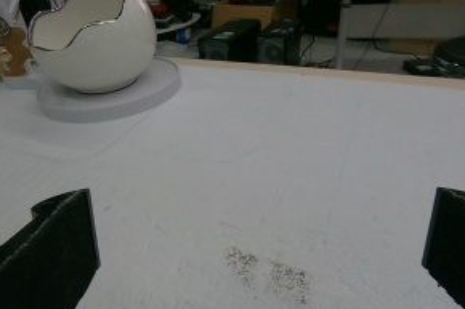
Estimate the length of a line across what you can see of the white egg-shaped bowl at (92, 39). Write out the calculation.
Actual size ≈ 13.2 cm
Edges: (29, 44), (154, 44)
Apparent size = 154 − 29 = 125 px
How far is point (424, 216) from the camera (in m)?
0.22
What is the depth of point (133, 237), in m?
0.23
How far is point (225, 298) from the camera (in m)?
0.18
